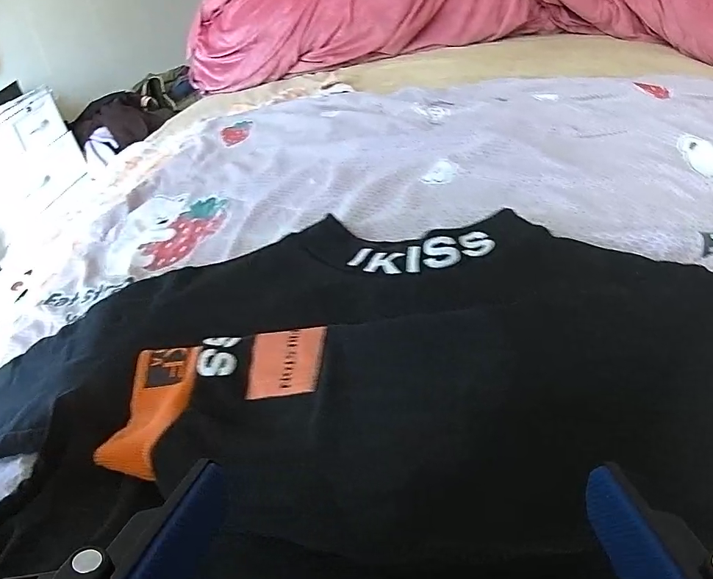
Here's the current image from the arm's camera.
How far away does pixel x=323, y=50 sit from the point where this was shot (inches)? 39.4 in.
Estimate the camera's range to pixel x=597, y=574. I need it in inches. 4.4 in.
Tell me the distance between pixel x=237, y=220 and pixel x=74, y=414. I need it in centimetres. 23.4 cm.
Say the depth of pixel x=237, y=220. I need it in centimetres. 41.6 cm.
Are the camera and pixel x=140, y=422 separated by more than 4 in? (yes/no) Yes.
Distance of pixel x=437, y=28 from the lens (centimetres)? 93.7 cm.
